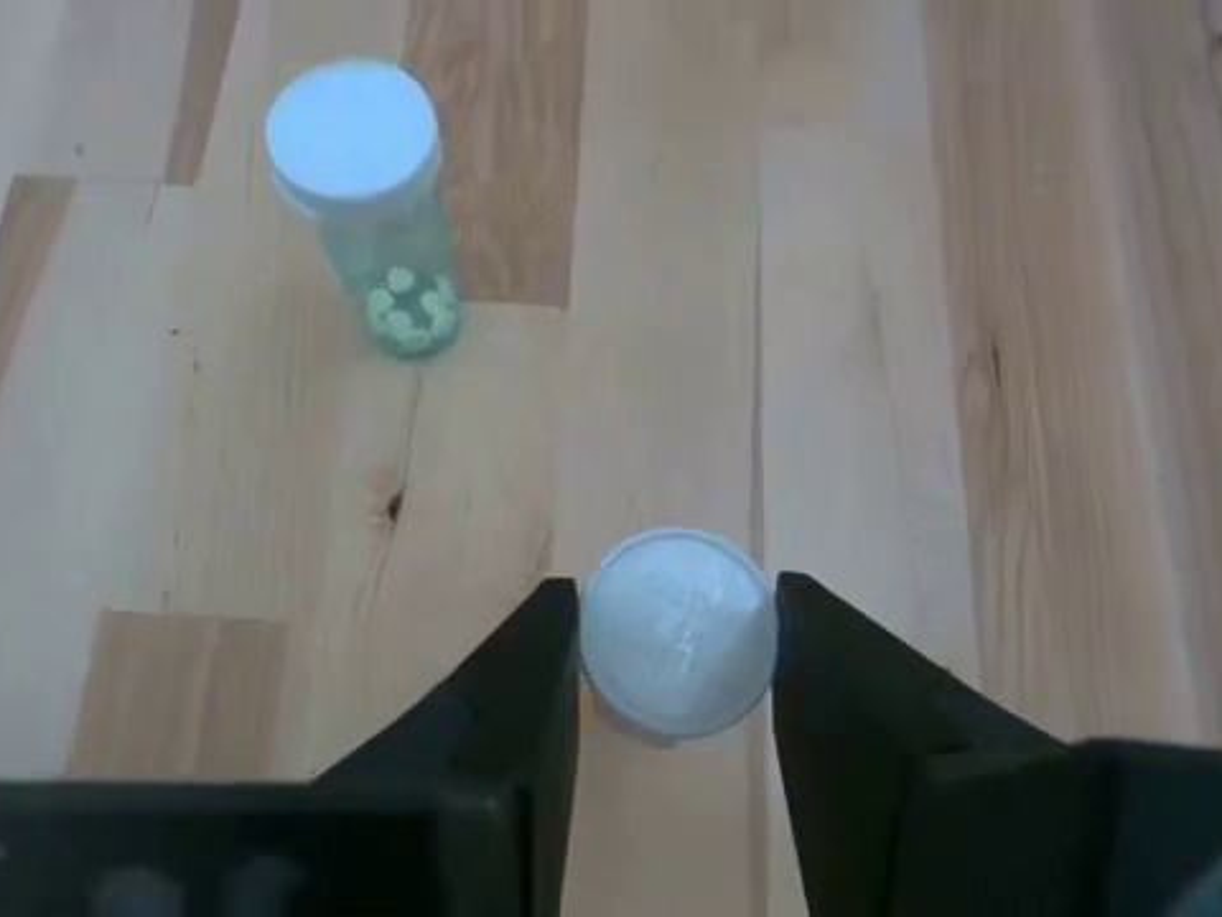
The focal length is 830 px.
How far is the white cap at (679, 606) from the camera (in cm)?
10.0
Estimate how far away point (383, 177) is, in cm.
12.5
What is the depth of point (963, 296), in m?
0.189
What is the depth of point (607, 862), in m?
0.151
